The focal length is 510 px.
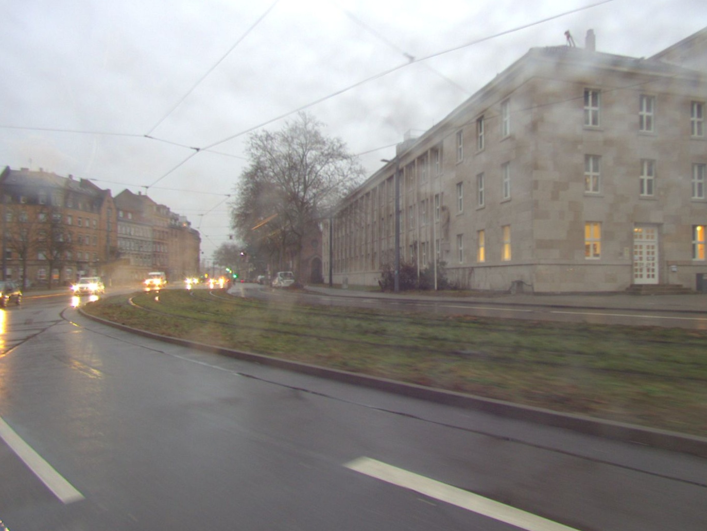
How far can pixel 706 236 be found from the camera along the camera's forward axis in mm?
28324

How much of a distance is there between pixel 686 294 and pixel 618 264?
12.1 ft

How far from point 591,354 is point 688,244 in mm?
24374

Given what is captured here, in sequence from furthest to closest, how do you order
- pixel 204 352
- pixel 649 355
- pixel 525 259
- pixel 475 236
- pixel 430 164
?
pixel 430 164 → pixel 475 236 → pixel 525 259 → pixel 204 352 → pixel 649 355

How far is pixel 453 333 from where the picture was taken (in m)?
12.0

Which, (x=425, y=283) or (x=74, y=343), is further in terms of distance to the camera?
(x=425, y=283)

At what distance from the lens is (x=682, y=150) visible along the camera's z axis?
27973 mm

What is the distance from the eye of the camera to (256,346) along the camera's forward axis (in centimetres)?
1026

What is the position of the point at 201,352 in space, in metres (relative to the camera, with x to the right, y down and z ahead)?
(-2.87, 1.62, 10.07)

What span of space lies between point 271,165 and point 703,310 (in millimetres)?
38999

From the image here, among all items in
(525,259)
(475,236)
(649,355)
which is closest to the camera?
(649,355)

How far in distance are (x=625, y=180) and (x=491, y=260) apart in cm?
855

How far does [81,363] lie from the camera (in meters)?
9.42

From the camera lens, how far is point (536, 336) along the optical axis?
11.3m

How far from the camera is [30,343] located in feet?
42.5

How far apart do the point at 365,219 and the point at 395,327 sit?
50.5m

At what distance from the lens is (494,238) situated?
30.1 m

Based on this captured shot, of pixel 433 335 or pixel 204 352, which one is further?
pixel 433 335

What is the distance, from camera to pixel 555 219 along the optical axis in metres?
26.1

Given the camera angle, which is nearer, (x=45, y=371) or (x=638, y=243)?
(x=45, y=371)

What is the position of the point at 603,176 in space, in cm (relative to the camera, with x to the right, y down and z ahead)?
(1353, -469, 2681)

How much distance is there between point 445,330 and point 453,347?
2.85 metres

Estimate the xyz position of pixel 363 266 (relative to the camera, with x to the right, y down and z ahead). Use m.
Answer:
(1.42, 0.13, 66.57)
